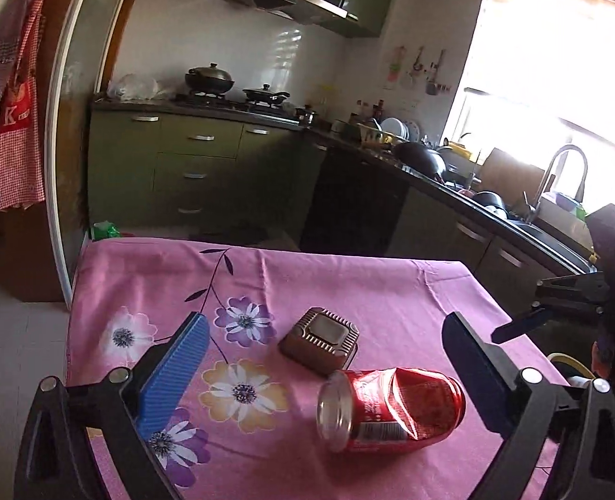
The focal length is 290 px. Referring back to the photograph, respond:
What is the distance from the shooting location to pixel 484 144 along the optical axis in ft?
4.342

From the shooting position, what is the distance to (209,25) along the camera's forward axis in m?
1.426

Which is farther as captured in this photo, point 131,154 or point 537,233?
point 131,154

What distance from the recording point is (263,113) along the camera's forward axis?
1.650 m

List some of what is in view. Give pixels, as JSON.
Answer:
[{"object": "apron", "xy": [14, 117]}]

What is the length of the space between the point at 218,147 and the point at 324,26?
137.0cm

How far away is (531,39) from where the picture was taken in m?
0.915

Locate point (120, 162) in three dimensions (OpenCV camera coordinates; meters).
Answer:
(-0.999, -0.444, 1.241)

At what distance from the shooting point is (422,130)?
1.574m

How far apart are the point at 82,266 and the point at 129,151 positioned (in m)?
1.310

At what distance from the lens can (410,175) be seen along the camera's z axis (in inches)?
41.83

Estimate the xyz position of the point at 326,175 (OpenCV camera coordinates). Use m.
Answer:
(0.101, -0.403, 1.520)

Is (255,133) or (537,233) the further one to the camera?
(255,133)

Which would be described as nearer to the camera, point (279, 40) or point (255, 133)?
point (255, 133)

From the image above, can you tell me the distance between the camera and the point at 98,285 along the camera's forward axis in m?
0.251

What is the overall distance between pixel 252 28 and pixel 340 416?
2.225m

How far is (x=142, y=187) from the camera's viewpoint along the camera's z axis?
4.521 ft

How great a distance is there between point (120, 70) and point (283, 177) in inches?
54.19
